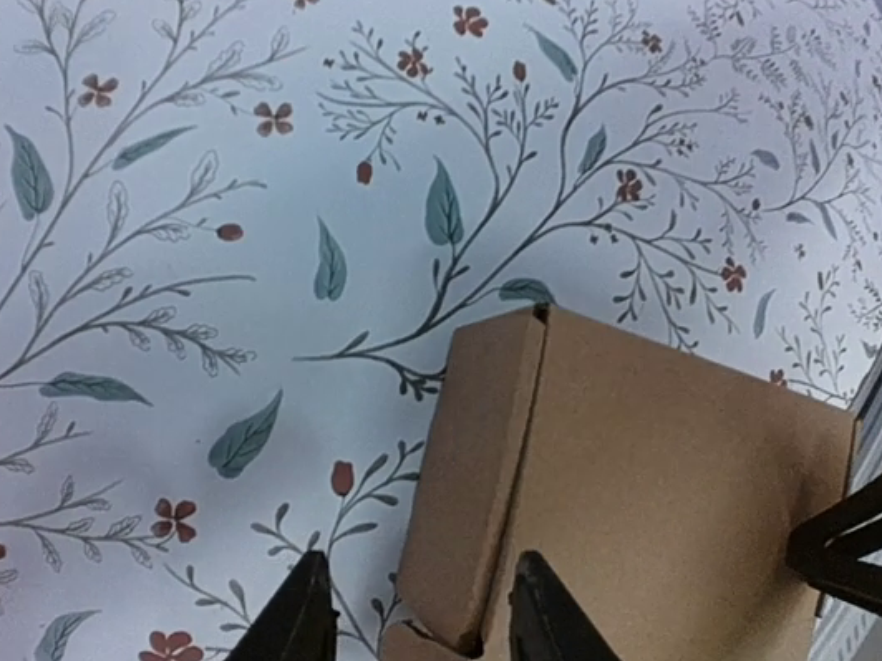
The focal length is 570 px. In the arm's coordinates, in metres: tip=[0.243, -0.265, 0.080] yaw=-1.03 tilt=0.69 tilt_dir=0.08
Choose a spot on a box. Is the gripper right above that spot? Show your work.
Box: at (660, 471)
Spot straight below the gripper: (332, 497)
Gap right in the picture ~ 0.081 m
Gap up in the picture ~ 0.009 m
Picture right, in the arm's axes = (cos(yaw), sin(yaw)) = (cos(-1.03), sin(-1.03)) = (0.515, -0.857)
Picture up, in the arm's axes = (-sin(yaw), cos(yaw)) = (0.857, 0.515)
Move = gap right * picture right + gap up * picture up = 0.081 * (0.515, -0.857) + 0.009 * (0.857, 0.515) = (0.049, -0.065) m
Goal = tip + move = (0.243, -0.265) + (0.049, -0.065) = (0.292, -0.330) m
Distance to move = sqrt(0.049**2 + (-0.065)**2) = 0.081 m
Lined up (within 0.02 m)? 0.081 >= 0.02, so no
